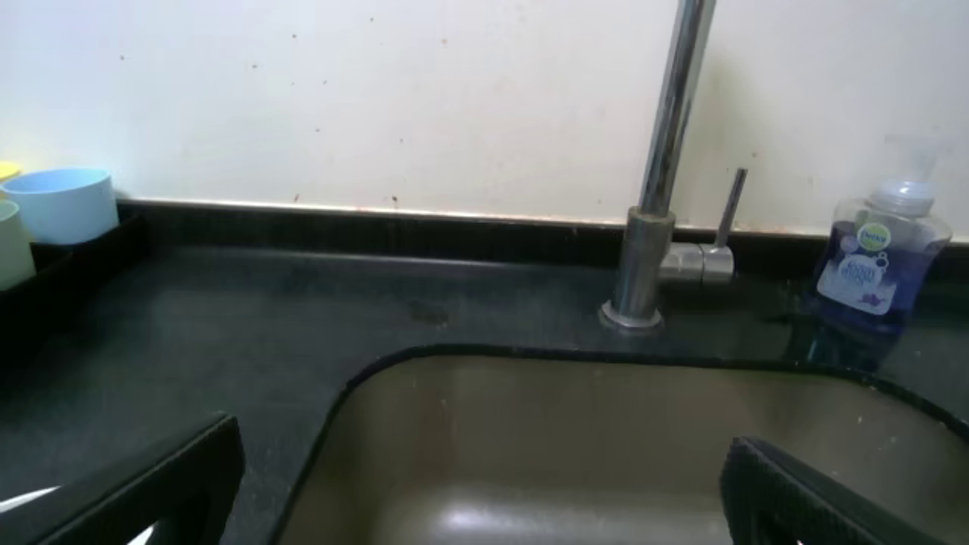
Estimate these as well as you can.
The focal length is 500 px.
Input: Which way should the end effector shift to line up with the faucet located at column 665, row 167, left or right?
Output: Right.
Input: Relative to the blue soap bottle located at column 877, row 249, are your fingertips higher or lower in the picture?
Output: Lower.
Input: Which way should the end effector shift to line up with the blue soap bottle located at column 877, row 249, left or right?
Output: Right.
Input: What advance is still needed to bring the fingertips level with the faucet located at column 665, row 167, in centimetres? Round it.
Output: 28 cm.
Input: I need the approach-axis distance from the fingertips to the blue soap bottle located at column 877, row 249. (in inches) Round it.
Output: 11 in.
